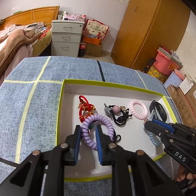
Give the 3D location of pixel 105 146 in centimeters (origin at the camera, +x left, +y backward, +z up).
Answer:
(-0.7, -7.6, -4.3)

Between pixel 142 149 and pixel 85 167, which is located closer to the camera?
pixel 85 167

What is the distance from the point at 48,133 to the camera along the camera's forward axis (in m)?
0.112

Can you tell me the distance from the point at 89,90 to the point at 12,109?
150 mm

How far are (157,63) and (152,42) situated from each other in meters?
0.239

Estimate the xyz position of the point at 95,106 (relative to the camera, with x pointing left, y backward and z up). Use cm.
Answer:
(0.4, -16.8, -1.6)

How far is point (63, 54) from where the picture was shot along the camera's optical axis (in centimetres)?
110.2

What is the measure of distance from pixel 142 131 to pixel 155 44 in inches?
41.22

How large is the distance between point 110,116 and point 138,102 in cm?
8.9

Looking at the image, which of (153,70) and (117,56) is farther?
(117,56)

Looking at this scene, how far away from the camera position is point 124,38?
109.6cm

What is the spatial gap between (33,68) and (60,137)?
0.191 meters

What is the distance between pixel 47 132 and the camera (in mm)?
112

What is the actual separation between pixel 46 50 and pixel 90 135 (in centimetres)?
125.7

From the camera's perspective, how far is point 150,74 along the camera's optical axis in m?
0.959

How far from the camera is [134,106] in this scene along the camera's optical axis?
20.0cm

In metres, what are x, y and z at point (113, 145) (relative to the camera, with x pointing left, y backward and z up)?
(-0.015, -0.074, -0.042)

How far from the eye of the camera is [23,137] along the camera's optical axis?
0.093m

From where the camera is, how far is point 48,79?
178 millimetres

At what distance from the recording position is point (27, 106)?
0.411 ft

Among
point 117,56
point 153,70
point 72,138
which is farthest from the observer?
point 117,56

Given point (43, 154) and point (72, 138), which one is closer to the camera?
point (43, 154)

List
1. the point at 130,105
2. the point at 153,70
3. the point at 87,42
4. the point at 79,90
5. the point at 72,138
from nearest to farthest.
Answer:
the point at 72,138
the point at 79,90
the point at 130,105
the point at 153,70
the point at 87,42
